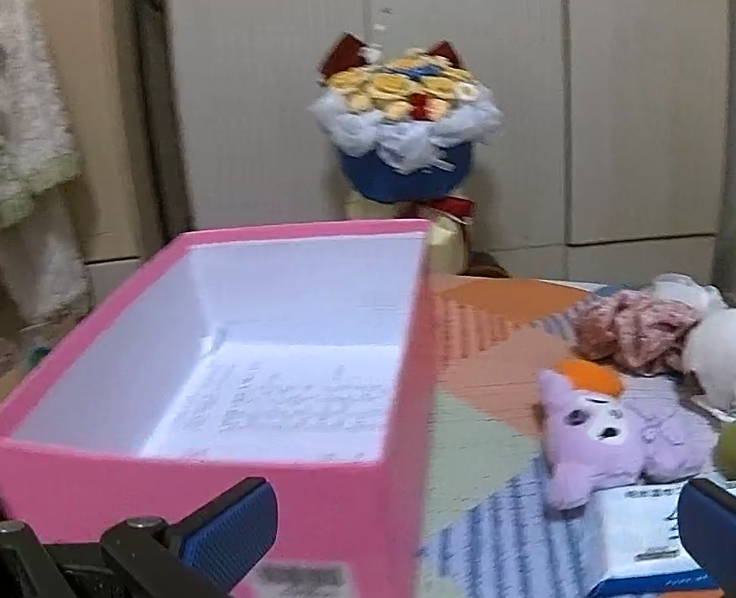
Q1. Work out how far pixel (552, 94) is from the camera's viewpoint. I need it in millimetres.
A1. Pixel (552, 94) sits about 1051mm away.

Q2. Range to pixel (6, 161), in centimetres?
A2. About 98.3cm from the camera.

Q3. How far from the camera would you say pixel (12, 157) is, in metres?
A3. 0.998m from the camera.

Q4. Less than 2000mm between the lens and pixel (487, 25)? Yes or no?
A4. yes

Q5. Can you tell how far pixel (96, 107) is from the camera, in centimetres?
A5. I'd say 114.3cm.

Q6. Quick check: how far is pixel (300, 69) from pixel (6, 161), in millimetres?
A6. It comes to 559mm.

